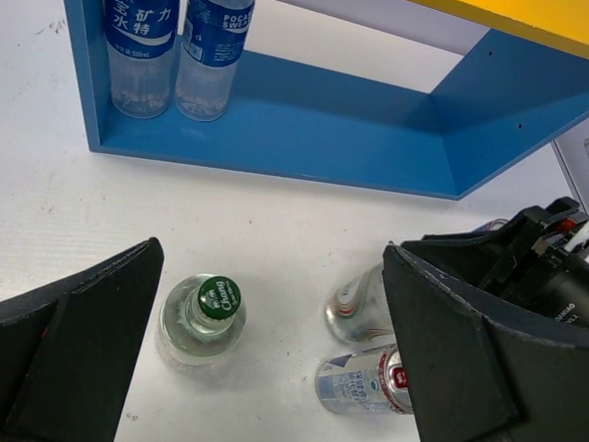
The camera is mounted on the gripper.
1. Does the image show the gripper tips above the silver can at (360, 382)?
Yes.
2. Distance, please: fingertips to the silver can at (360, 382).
Approximately 223 millimeters.
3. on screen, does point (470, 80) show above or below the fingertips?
Above.
